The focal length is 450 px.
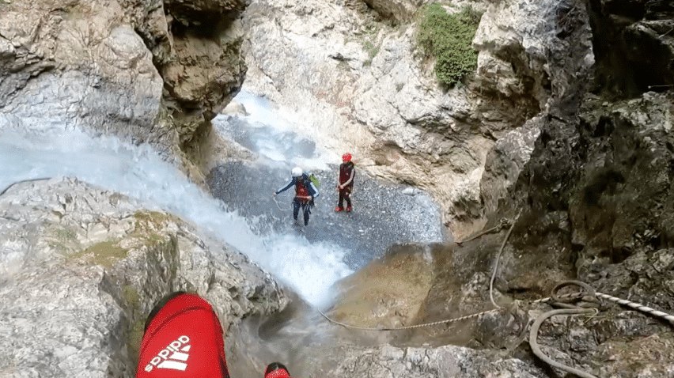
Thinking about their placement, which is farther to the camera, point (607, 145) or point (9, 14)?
point (9, 14)

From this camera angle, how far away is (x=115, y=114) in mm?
6225

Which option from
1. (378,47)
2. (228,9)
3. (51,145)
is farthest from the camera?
(378,47)

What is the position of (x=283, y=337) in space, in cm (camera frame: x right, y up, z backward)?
(-61, -169, -516)

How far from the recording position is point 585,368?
9.81 feet

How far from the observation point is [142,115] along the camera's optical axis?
6628 millimetres

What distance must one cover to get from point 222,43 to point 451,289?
6814mm

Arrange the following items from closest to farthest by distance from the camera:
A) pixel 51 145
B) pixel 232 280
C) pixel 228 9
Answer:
pixel 232 280
pixel 51 145
pixel 228 9

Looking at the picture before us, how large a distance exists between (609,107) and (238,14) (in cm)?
717

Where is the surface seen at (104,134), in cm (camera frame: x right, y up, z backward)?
(-314, 74, -606)

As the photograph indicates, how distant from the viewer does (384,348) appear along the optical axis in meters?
3.97

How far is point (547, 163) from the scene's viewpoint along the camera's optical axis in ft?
19.2

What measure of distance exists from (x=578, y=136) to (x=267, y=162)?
756 centimetres

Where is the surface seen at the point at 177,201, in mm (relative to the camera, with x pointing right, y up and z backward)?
(-2268, -173, -6385)

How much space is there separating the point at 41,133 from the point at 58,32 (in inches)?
57.8

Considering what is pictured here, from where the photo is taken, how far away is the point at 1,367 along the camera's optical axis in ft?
8.13

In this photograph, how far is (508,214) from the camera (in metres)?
6.69

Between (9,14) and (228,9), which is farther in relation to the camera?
(228,9)

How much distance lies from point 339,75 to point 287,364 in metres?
10.4

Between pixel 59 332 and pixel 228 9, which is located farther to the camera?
pixel 228 9

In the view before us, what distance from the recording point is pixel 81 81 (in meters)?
5.93

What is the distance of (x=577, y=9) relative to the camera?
680 cm

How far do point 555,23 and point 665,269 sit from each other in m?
5.06
